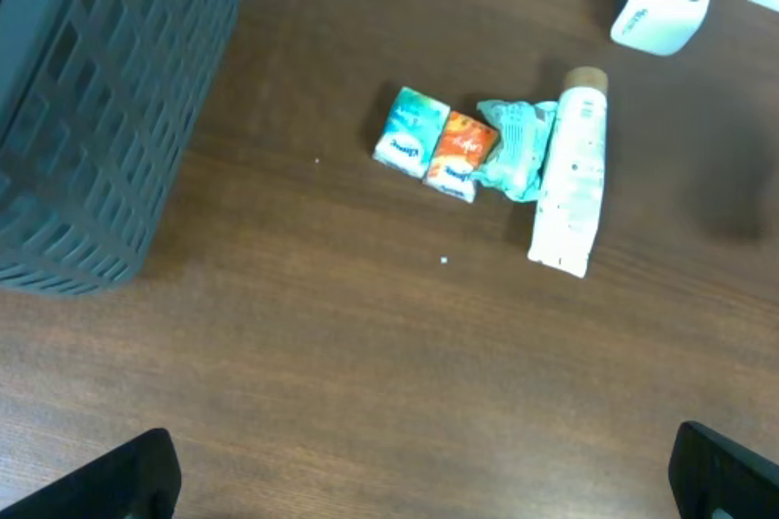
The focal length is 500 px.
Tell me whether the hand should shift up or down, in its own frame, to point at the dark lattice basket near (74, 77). up
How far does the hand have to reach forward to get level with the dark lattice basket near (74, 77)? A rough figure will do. 0.17 m
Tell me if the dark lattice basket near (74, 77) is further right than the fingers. no
